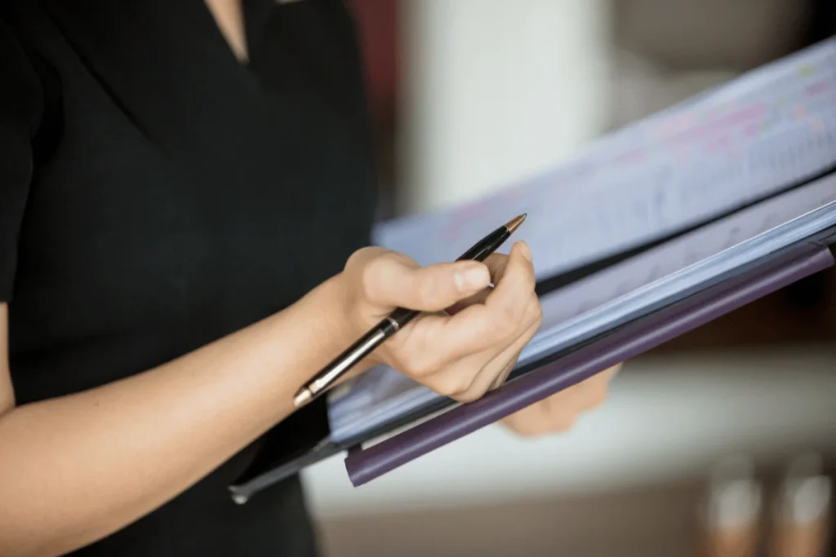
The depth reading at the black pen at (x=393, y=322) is 48.2 cm.
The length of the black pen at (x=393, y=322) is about 13.3 cm.
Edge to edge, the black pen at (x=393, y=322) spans 0.8 cm.
